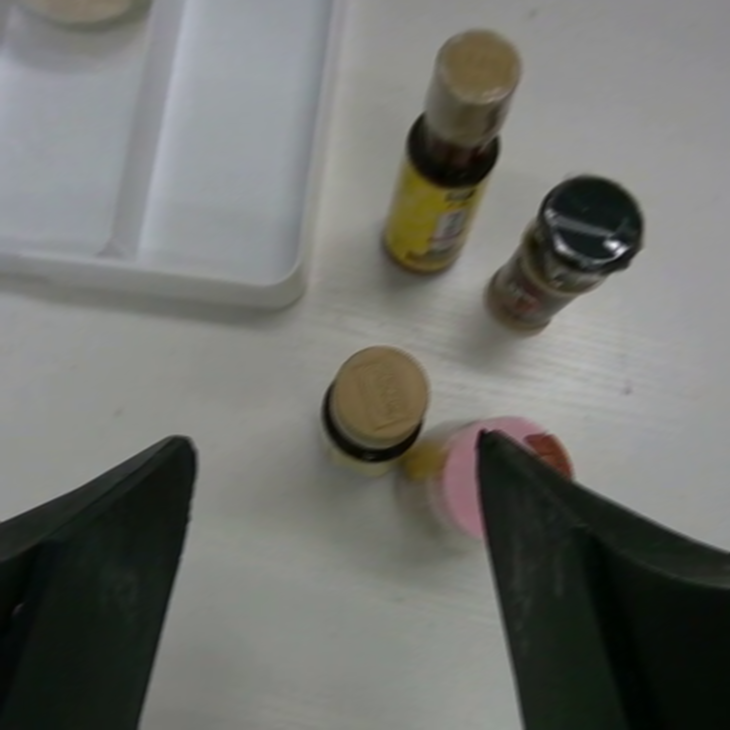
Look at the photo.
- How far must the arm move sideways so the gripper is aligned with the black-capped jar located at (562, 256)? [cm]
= right: 8
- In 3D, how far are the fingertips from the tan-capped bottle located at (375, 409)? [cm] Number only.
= 3
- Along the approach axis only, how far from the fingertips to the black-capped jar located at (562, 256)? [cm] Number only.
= 10
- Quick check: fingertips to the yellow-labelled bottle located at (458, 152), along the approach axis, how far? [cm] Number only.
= 13
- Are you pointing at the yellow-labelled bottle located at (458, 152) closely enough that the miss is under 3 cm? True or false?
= False
